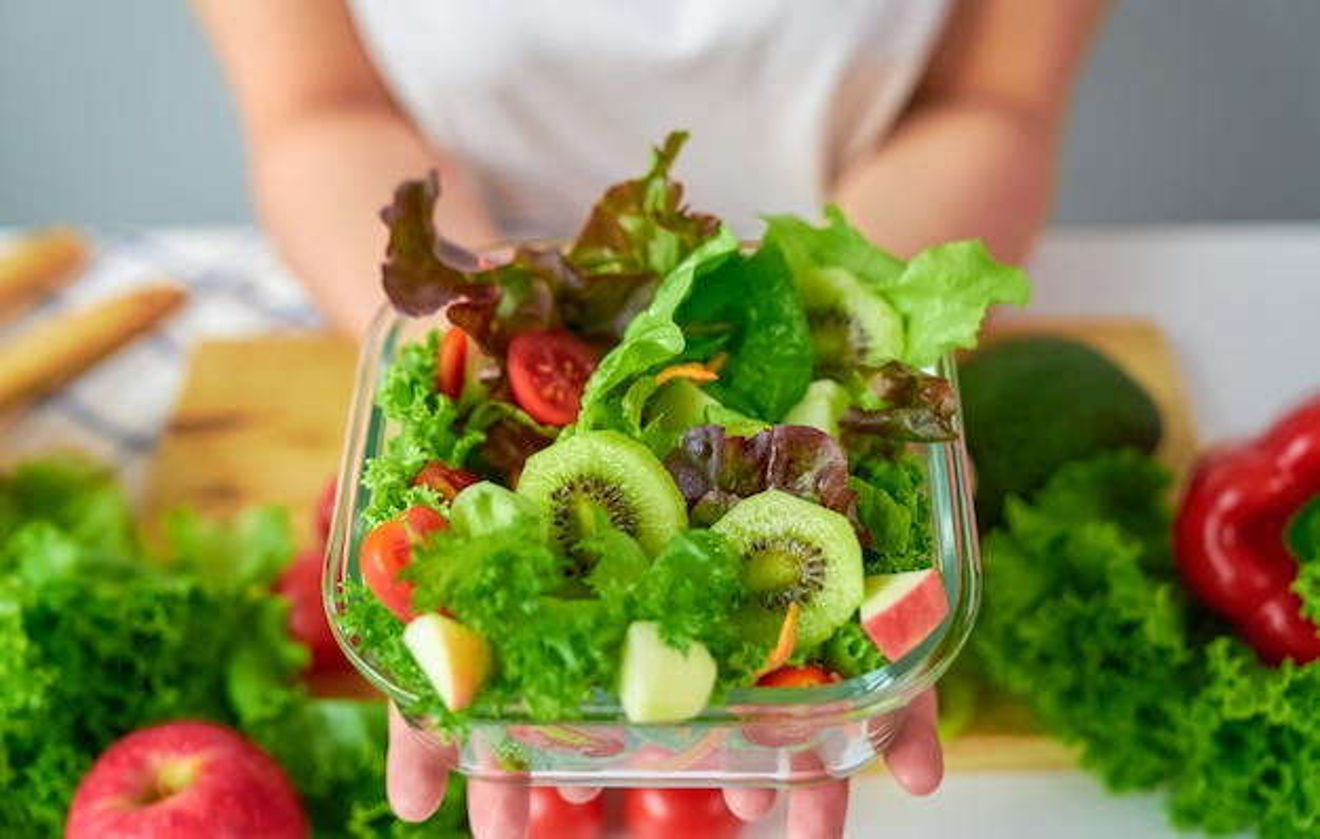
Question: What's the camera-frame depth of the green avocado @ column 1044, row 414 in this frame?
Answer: Close to 0.888 metres.

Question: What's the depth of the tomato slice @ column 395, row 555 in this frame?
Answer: Close to 0.644 metres.

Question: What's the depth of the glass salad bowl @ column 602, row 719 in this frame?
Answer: Close to 0.625 metres.

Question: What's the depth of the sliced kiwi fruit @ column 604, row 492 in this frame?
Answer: Close to 0.656 metres.

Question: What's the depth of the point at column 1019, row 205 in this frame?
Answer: Close to 0.970 metres.

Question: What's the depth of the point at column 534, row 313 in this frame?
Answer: Close to 0.736 metres.

